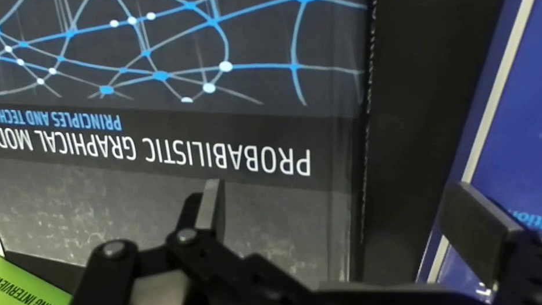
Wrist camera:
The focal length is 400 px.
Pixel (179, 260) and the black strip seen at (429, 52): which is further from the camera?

black strip seen at (429, 52)

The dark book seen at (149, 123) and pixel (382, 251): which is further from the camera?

pixel (382, 251)

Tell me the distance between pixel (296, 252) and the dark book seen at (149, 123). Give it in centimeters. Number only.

8.4

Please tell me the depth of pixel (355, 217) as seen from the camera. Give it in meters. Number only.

0.164

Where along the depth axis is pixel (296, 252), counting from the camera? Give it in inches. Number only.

6.8

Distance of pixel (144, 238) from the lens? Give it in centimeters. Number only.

19.8

